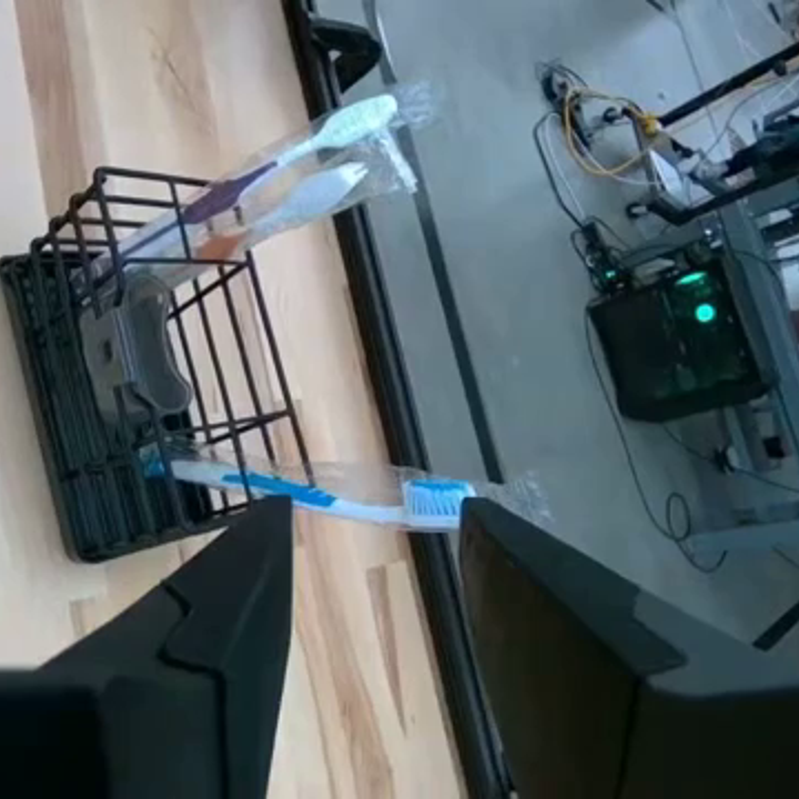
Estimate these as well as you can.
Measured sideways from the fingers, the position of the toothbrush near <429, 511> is 3cm right.
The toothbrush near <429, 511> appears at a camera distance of 26cm.
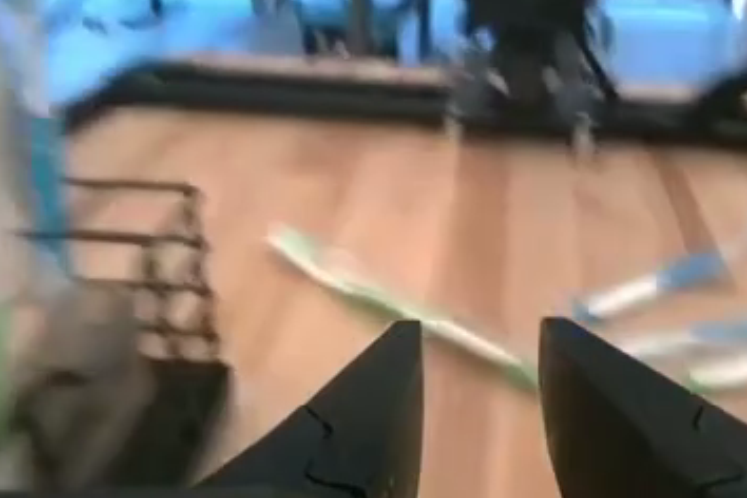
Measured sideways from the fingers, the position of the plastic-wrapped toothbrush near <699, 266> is 15cm right.
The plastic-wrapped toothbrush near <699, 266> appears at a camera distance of 40cm.
